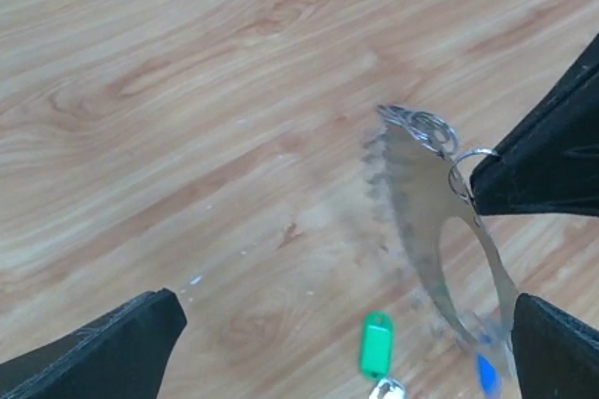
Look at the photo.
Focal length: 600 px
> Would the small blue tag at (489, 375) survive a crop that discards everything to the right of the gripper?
no
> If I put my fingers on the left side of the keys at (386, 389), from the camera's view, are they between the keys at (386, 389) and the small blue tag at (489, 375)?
no
